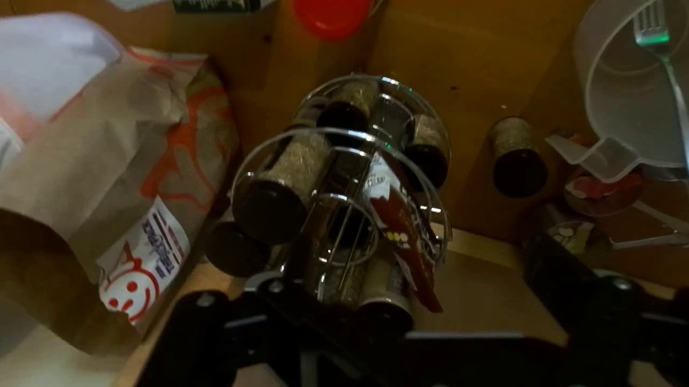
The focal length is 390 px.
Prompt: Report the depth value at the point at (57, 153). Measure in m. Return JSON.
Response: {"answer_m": 0.271}

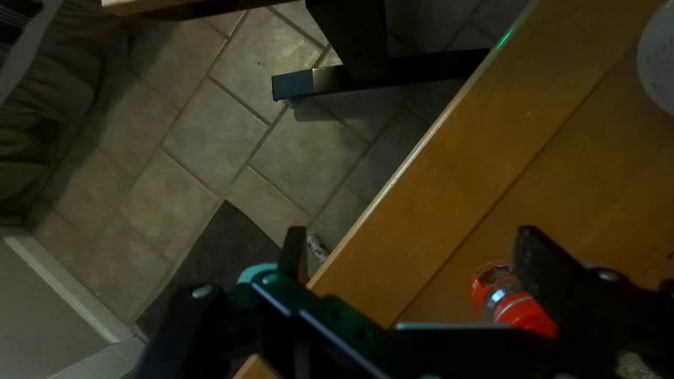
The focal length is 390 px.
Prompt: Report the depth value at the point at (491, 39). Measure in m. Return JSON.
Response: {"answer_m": 1.276}

